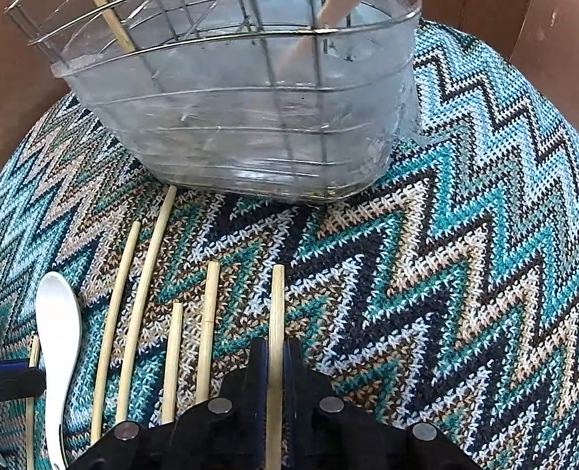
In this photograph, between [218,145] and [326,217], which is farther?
[326,217]

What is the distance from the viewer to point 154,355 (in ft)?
0.40

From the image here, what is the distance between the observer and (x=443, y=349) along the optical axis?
111mm

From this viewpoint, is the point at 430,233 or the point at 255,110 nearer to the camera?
the point at 255,110

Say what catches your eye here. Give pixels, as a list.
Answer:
- upper-frame wire utensil basket (218, 26)

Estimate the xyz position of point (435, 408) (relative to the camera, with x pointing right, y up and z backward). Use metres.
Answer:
(0.064, -0.071, -0.101)

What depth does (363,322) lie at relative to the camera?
0.12 m

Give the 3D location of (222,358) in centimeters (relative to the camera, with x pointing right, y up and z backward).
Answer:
(-2.9, -5.3, -12.0)

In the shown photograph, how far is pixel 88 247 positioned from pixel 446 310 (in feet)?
0.64

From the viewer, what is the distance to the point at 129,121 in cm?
10.5

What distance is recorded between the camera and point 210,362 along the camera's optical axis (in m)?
0.12

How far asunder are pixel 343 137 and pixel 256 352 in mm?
83

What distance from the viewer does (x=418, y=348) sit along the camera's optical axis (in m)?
0.11

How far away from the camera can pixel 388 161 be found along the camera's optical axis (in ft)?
0.47

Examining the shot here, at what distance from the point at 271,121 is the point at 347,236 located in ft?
0.21

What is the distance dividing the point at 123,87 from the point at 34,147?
0.23 m

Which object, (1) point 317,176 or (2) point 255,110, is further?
(1) point 317,176

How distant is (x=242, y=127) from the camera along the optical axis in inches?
3.94
